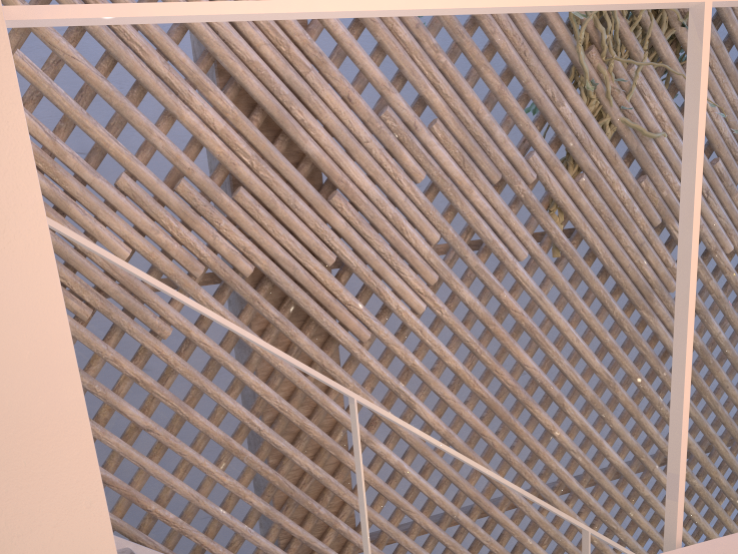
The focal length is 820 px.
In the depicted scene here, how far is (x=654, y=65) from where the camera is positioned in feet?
8.41

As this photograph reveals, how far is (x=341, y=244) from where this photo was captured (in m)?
2.19

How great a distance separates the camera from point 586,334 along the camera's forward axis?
2701 mm

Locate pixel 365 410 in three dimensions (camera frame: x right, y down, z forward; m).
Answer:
(-0.01, 0.59, 3.87)

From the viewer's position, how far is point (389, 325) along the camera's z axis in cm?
393

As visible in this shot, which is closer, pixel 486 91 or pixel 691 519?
pixel 691 519

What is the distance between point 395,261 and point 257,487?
69cm

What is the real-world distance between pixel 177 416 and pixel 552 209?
123 centimetres

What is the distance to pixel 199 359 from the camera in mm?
3556

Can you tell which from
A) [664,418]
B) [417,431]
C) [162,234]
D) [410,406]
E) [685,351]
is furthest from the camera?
[664,418]

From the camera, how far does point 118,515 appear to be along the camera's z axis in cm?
191

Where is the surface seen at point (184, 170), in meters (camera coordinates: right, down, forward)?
(-0.41, -0.22, 1.99)

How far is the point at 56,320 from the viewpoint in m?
0.50

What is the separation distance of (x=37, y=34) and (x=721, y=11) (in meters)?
1.95

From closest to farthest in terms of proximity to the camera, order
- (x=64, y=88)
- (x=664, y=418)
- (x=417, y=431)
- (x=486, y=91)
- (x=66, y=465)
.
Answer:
1. (x=66, y=465)
2. (x=417, y=431)
3. (x=664, y=418)
4. (x=64, y=88)
5. (x=486, y=91)

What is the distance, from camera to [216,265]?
6.61 feet

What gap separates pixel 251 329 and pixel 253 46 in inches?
23.7

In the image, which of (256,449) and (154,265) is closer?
(154,265)

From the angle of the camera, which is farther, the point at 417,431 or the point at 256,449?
the point at 256,449

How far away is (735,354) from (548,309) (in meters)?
0.85

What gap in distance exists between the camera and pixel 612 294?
2.75 meters

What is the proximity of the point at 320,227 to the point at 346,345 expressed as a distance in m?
0.28

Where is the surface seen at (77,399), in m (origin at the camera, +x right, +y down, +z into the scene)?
(-0.18, 0.07, 0.51)
